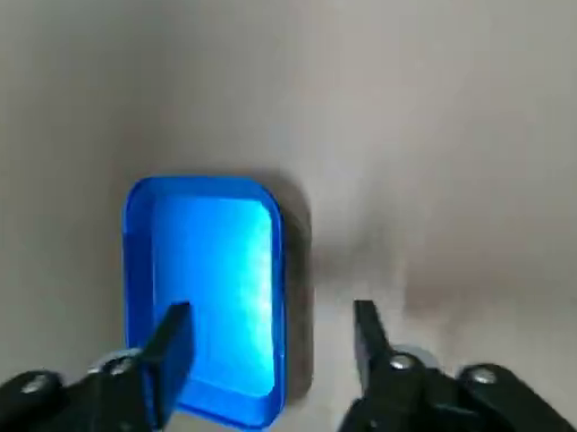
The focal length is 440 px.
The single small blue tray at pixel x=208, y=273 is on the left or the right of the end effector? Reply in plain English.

Looks like left.

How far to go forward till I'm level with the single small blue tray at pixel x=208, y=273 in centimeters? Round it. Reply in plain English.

Still 6 centimetres.

